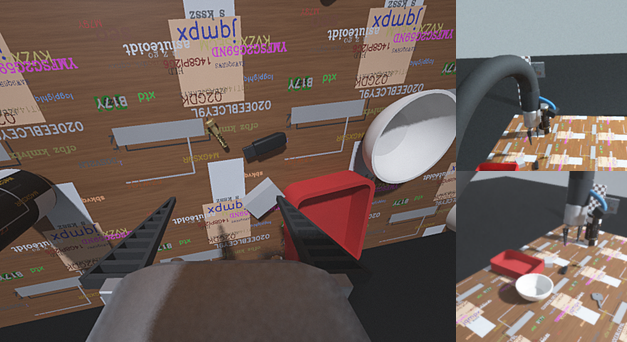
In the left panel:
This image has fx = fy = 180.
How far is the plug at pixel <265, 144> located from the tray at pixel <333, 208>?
Around 149 mm, point to point.
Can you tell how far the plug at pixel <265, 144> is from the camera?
About 183 mm from the camera.
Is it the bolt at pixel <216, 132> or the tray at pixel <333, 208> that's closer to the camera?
It looks like the bolt is nearer.
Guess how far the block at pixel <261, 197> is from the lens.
203 mm.
